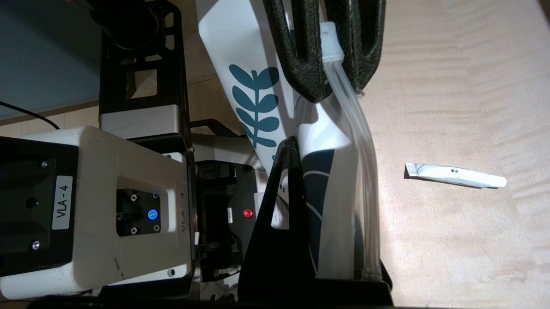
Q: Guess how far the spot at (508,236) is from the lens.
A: approx. 21.6 cm
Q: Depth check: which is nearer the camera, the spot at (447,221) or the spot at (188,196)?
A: the spot at (447,221)
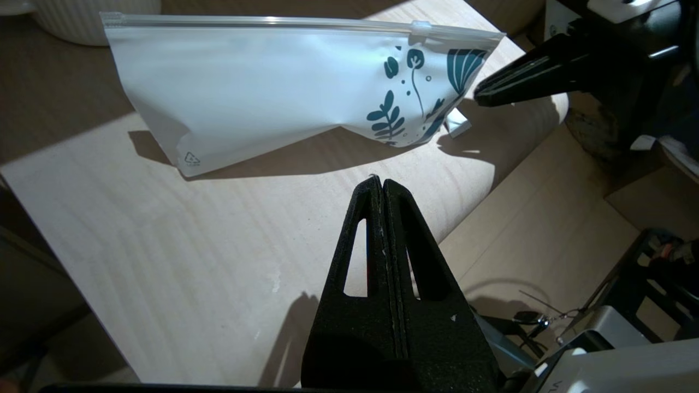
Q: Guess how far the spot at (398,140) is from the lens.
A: approx. 26.9 cm
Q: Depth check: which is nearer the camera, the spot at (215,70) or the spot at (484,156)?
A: the spot at (215,70)
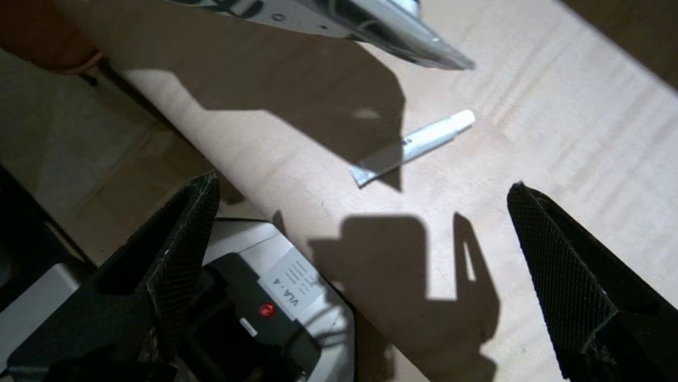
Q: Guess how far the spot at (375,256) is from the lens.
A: approx. 22.0 cm
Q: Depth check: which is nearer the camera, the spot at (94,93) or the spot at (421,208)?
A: the spot at (421,208)
